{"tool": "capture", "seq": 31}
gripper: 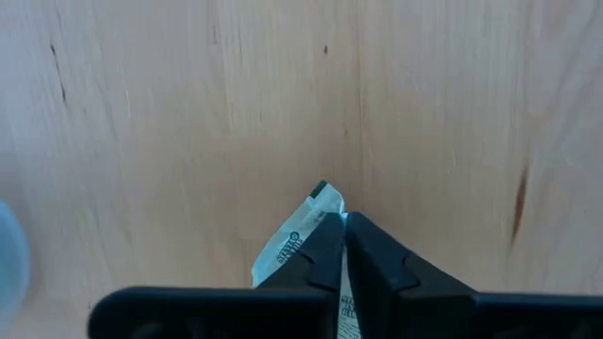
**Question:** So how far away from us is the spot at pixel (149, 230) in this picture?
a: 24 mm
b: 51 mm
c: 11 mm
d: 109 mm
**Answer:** d

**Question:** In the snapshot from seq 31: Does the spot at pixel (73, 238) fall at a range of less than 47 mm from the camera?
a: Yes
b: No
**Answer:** b

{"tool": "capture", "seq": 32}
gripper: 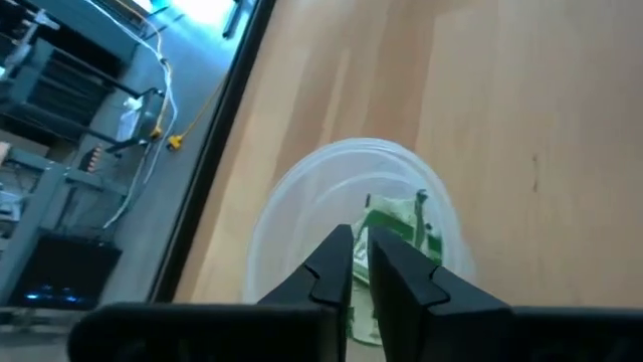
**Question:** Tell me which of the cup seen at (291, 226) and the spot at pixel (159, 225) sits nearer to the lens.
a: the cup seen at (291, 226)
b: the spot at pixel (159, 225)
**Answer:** a

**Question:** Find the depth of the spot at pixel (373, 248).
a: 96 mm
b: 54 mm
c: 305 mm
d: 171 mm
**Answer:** a

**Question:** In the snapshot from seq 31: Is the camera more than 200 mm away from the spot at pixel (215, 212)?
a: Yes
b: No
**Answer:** b

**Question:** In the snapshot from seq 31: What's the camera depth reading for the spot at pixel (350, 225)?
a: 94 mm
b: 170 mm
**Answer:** a

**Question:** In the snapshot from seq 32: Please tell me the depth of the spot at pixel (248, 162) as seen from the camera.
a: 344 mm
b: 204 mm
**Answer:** a

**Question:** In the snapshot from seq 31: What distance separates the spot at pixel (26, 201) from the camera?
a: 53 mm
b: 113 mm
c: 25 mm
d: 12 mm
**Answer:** b

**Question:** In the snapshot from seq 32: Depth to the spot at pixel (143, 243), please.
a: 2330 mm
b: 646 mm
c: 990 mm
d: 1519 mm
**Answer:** a

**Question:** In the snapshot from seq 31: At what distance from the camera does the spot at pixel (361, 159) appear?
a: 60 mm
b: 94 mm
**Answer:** b

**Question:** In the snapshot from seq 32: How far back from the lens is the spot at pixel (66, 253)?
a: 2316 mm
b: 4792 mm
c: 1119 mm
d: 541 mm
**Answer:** a

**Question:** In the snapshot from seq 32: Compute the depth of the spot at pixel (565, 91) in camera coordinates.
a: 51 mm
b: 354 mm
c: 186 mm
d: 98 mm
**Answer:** c

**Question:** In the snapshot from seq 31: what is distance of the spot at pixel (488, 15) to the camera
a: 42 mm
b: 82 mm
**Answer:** b

